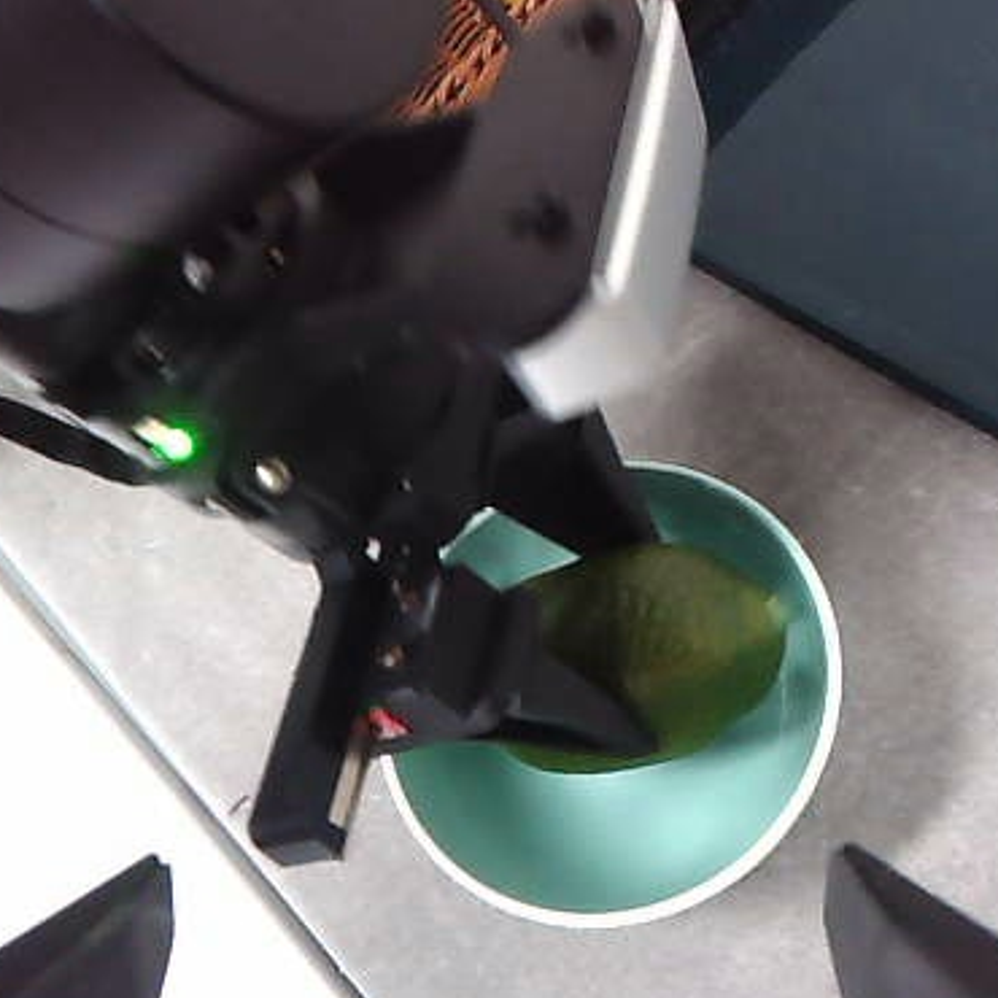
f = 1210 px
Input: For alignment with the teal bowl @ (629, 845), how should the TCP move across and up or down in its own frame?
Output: 35 mm right and 110 mm down.
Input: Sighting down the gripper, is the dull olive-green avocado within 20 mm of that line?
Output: No.
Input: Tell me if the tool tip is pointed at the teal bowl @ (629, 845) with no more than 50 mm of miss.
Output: No.
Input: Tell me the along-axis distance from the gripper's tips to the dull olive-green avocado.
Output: 152 mm.
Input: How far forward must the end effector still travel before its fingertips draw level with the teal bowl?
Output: 179 mm.
